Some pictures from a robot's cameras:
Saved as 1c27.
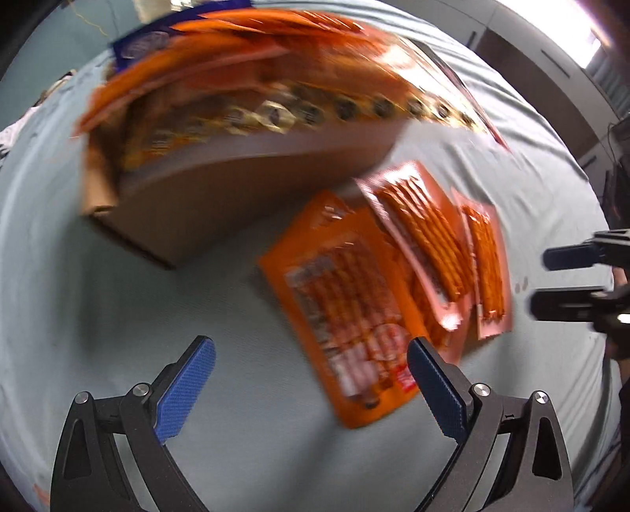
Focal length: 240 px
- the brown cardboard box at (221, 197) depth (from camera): 10.4 cm
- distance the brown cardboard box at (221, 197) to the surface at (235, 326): 6.5 cm
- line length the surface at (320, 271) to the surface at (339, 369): 5.3 cm
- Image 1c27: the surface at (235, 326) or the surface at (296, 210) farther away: The surface at (296, 210)
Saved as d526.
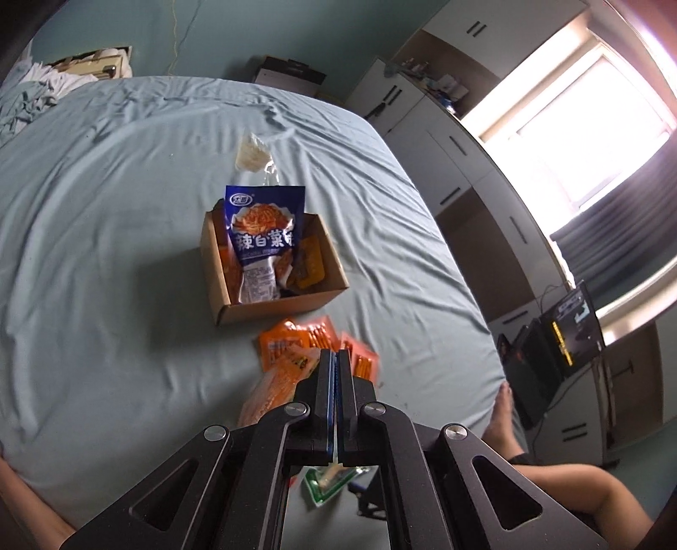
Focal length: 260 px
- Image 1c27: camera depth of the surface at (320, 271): 13.1 cm
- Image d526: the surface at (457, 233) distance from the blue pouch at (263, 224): 122.8 cm
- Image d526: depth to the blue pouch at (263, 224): 31.1 cm
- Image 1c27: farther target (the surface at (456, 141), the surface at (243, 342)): The surface at (456, 141)
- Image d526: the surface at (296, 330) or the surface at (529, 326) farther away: The surface at (529, 326)
